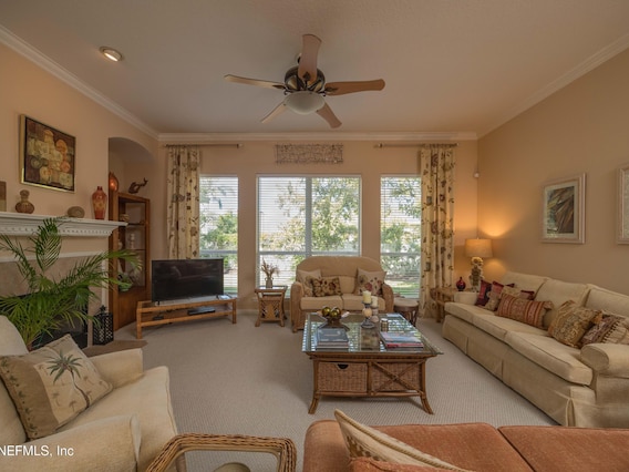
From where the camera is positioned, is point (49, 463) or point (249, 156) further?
point (249, 156)

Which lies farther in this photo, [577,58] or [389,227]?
[389,227]

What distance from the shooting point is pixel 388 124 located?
4208mm

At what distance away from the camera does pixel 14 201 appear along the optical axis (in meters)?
2.34

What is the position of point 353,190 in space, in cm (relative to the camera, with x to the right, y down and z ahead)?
(69, -82, 474)

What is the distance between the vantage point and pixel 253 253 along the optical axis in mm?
4659

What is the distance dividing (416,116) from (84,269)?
4.40 metres

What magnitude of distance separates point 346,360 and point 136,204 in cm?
441

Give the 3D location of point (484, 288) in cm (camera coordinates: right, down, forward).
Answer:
(219, 68, 347)

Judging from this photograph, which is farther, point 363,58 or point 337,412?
point 363,58

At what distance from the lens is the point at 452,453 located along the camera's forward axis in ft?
3.63

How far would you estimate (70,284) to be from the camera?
229cm

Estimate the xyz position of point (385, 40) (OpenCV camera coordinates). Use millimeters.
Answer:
(624, -1724, 2343)

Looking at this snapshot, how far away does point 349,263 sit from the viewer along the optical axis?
445 centimetres

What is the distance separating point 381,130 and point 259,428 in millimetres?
4337

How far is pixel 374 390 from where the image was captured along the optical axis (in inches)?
84.2

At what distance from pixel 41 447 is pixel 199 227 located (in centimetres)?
390

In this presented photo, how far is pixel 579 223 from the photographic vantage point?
2915mm

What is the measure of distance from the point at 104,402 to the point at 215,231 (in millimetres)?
3488

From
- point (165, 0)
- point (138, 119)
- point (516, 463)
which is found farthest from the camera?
point (138, 119)

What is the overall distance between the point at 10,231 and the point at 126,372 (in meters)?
1.78

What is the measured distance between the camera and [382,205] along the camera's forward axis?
471 cm

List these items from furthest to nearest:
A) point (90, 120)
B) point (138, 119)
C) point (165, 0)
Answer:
point (138, 119) → point (90, 120) → point (165, 0)
